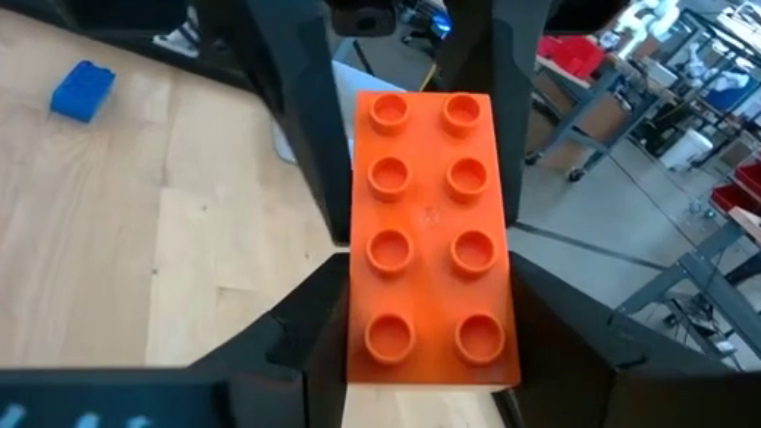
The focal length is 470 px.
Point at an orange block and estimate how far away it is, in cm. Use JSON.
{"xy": [433, 327], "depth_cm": 8.8}
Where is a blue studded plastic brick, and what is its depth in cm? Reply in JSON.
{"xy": [81, 94], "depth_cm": 41.1}
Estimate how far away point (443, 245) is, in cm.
9.4
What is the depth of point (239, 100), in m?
0.57
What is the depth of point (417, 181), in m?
0.10
